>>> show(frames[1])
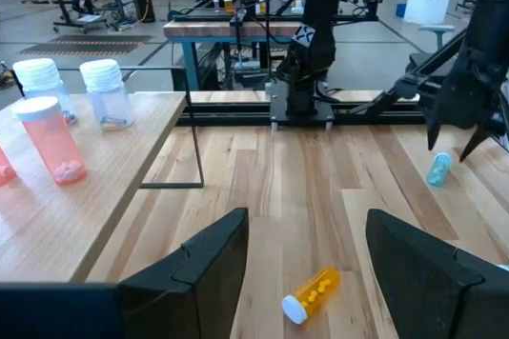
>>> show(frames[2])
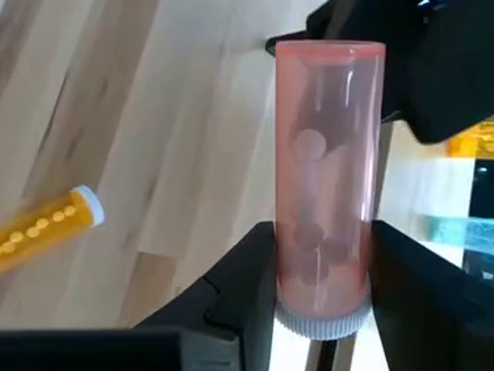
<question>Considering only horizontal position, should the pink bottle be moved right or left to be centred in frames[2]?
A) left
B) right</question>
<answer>A</answer>
